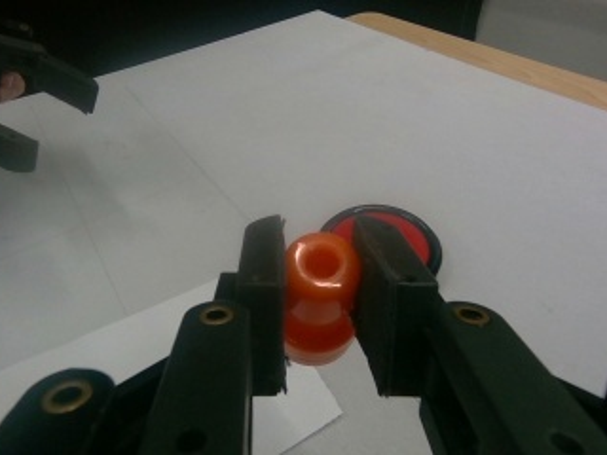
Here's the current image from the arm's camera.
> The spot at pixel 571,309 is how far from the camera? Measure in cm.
21.4 cm.
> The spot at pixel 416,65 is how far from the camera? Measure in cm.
43.3 cm.
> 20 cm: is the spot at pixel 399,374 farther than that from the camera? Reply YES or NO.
NO.
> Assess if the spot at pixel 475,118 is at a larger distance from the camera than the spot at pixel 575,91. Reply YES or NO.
NO.
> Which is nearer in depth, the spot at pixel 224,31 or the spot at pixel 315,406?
The spot at pixel 315,406.
